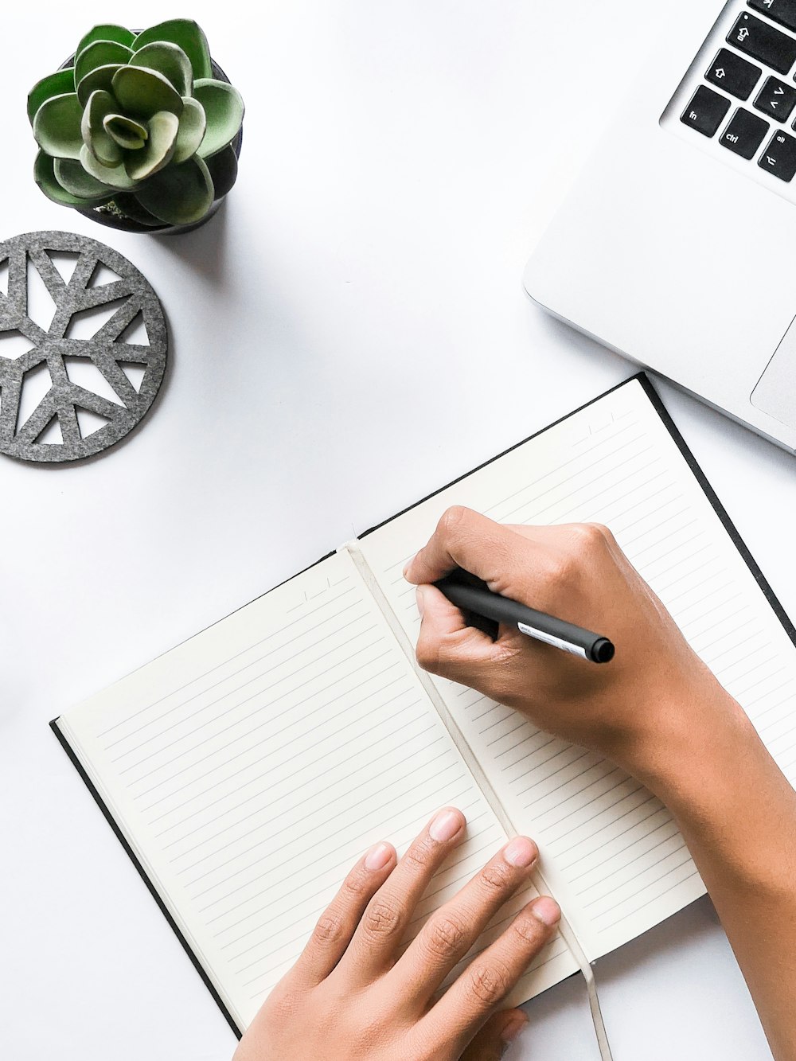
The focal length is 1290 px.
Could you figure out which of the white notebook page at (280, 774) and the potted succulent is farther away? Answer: the white notebook page
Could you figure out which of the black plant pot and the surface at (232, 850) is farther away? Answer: the surface at (232, 850)
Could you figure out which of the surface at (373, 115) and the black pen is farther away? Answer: the surface at (373, 115)
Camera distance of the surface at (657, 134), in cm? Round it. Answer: 57 centimetres
